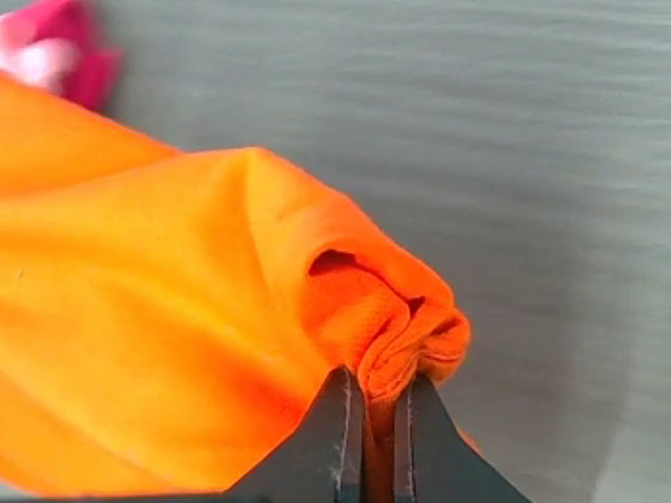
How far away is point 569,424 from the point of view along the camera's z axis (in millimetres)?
287

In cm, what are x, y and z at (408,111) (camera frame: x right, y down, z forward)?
(3.4, -6.3, 34.6)

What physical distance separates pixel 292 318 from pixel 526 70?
0.218 meters

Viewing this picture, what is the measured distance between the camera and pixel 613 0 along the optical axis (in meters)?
0.309

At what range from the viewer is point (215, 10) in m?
0.412

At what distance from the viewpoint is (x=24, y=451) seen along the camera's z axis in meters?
0.198

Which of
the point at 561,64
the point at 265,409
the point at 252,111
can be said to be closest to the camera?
the point at 265,409

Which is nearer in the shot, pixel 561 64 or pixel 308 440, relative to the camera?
pixel 308 440

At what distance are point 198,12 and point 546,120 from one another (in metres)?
0.204

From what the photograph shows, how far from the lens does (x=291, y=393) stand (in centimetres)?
15.9

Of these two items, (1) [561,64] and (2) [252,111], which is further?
(2) [252,111]

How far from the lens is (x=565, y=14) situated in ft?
1.043

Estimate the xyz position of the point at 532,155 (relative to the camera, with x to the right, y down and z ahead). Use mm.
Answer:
(83, -40, 314)

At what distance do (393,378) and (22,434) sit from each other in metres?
0.116

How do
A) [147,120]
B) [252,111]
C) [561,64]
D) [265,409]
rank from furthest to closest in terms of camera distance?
1. [147,120]
2. [252,111]
3. [561,64]
4. [265,409]

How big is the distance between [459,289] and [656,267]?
0.080 meters

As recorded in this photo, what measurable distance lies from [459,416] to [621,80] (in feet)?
0.499

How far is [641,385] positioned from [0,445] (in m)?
0.217

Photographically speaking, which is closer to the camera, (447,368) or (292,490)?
(292,490)

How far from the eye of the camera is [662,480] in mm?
267

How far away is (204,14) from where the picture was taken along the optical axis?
1.362 feet

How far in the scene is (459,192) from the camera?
327 millimetres

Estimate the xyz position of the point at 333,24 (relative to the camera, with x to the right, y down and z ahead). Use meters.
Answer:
(0.000, -0.109, 0.374)
